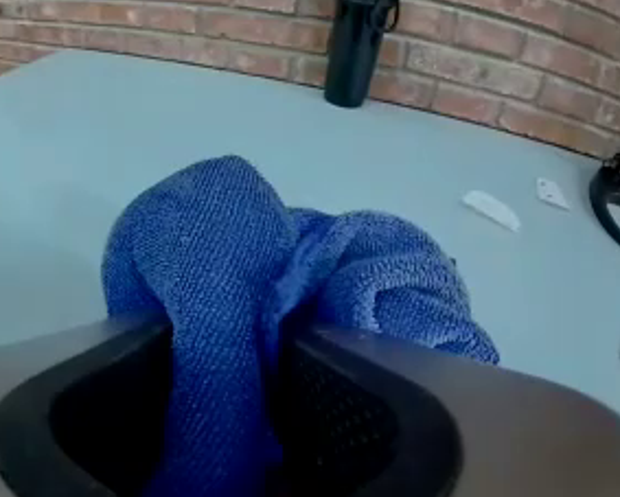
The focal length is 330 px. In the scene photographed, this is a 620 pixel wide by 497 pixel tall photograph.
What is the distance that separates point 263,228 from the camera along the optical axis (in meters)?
0.106

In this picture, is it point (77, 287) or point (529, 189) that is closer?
point (77, 287)

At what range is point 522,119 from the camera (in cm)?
52.1

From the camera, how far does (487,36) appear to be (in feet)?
1.428

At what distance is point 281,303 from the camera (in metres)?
0.102

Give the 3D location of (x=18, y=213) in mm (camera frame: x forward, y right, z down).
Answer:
(232, -262, -15)

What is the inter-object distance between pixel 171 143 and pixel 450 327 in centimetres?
34.3

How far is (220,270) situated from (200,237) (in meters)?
0.012

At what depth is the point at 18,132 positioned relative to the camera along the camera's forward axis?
301 mm

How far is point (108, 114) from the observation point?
0.365 m

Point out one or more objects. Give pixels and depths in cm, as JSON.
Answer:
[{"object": "fabric", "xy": [253, 287], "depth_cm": 10.0}]

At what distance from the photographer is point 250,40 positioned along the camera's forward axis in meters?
0.487

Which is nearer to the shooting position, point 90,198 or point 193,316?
point 193,316

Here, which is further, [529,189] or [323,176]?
[529,189]

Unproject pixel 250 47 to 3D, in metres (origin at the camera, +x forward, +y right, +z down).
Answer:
(0.496, -0.092, -0.346)

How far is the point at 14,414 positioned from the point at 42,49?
0.913 meters

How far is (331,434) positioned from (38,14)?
926mm

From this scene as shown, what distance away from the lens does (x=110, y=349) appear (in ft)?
0.244
